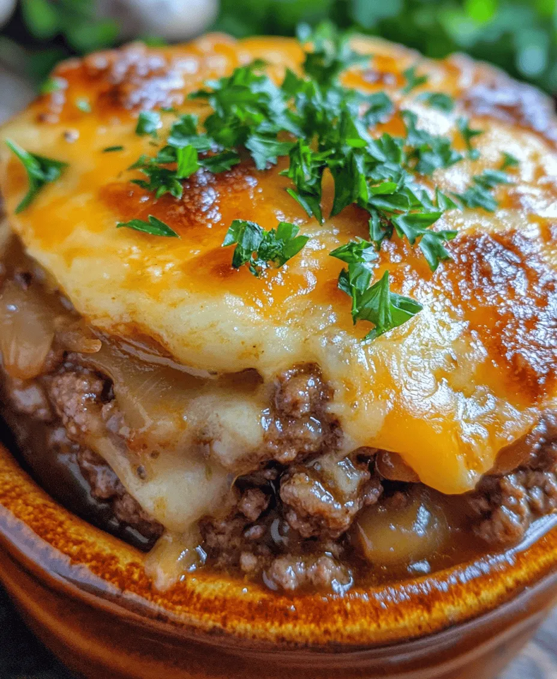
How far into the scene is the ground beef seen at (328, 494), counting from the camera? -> About 202 millimetres
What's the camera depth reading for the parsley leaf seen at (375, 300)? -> About 199 millimetres
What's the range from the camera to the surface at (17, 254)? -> About 226 millimetres
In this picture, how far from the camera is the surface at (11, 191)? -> About 229 millimetres
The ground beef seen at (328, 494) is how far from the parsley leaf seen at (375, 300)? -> About 37 millimetres
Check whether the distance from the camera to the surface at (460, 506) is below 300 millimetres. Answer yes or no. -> Yes
